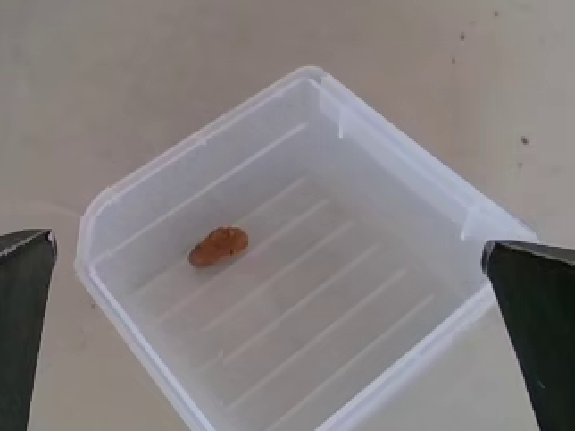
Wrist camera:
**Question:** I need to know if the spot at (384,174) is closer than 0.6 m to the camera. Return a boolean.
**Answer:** true

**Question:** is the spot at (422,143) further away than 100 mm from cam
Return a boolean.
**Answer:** true

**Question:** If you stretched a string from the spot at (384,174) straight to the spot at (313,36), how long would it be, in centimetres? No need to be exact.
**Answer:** roughly 8 cm

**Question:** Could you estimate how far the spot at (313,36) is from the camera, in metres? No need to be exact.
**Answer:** roughly 0.33 m

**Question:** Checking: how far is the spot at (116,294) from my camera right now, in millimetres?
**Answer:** roughly 255 mm

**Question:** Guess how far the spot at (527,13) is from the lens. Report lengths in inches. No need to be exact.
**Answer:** roughly 13 in

